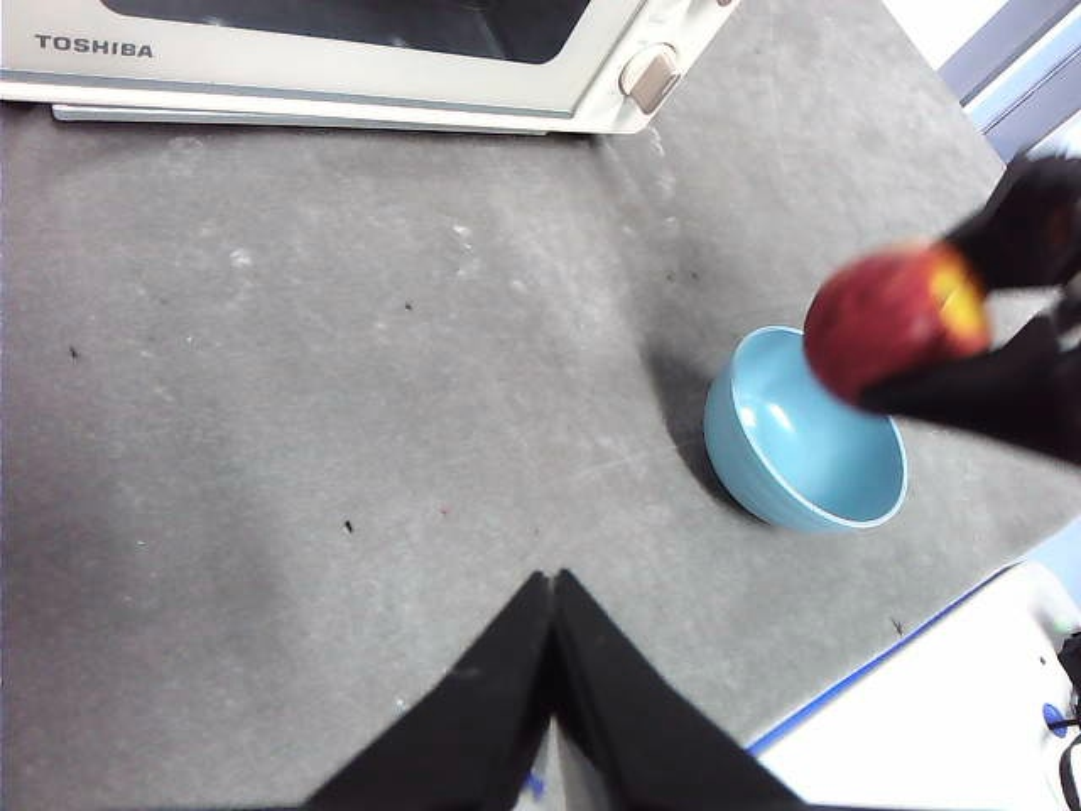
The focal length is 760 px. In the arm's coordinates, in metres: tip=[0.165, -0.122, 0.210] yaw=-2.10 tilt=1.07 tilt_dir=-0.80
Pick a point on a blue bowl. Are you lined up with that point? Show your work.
Blue bowl: pixel (813, 463)
Spot straight below the gripper: (308, 804)
Offset right in the image ≈ 0.260 m
Offset up in the image ≈ 0.199 m
Image right, in the arm's axes = (cos(yaw), sin(yaw)) = (cos(-2.10), sin(-2.10)) = (-0.505, -0.863)
Image up, in the arm's axes = (-sin(yaw), cos(yaw)) = (0.863, -0.505)
Move = offset right × image right + offset up × image up = 0.260 × (-0.505, -0.863) + 0.199 × (0.863, -0.505) = (0.040, -0.325) m
Target = tip + move = (0.165, -0.122) + (0.040, -0.325) = (0.205, -0.447) m
Length of the move = √(0.040² + (-0.325)²) = 0.327 m
Lined up (within 0.02 m)? 0.327 ≥ 0.02, so no
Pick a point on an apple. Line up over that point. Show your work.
Apple: pixel (899, 311)
Spot straight below the gripper: (308, 804)
Offset right in the image ≈ 0.160 m
Offset up in the image ≈ 0.154 m
Image right, in the arm's axes = (cos(yaw), sin(yaw)) = (cos(-2.10), sin(-2.10)) = (-0.505, -0.863)
Image up, in the arm's axes = (-sin(yaw), cos(yaw)) = (0.863, -0.505)
Move = offset right × image right + offset up × image up = 0.160 × (-0.505, -0.863) + 0.154 × (0.863, -0.505) = (0.052, -0.216) m
Target = tip + move = (0.165, -0.122) + (0.052, -0.216) = (0.217, -0.338) m
Length of the move = √(0.052² + (-0.216)²) = 0.222 m
Lined up before moving (within 0.02 m)? 0.222 ≥ 0.02, so no
